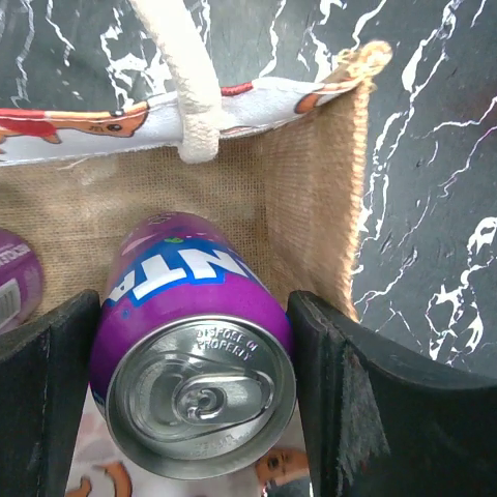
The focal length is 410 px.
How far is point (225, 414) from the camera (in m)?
0.113
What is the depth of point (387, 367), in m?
0.077
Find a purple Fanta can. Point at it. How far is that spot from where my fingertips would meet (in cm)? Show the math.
Where the fingertips would meet: pixel (197, 298), depth ≈ 14.9 cm
Purple Fanta can: pixel (192, 373), depth ≈ 10.9 cm
Forward = object depth − fingertip depth = 10.9 − 14.9 = -4.0 cm
Right of the fingertips ≈ 0.1 cm
Down from the fingertips ≈ 1.6 cm
Straight-line distance = √(forward² + right² + down²) = √((-4.0)² + 0.1² + 1.6²) = 4.3 cm
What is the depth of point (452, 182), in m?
0.278
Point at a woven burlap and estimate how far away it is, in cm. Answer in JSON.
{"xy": [65, 214], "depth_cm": 25.5}
